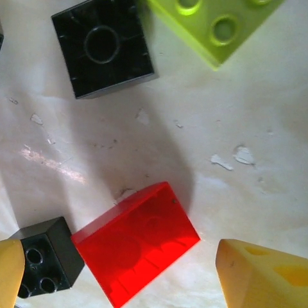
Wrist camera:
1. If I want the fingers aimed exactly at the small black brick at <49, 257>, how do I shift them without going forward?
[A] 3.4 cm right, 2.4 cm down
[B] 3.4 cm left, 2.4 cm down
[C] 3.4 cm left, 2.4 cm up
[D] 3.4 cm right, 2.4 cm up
B
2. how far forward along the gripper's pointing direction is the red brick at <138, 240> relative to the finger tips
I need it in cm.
1.3 cm
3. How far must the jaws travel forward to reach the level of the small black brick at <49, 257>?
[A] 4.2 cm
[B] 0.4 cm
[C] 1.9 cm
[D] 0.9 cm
C
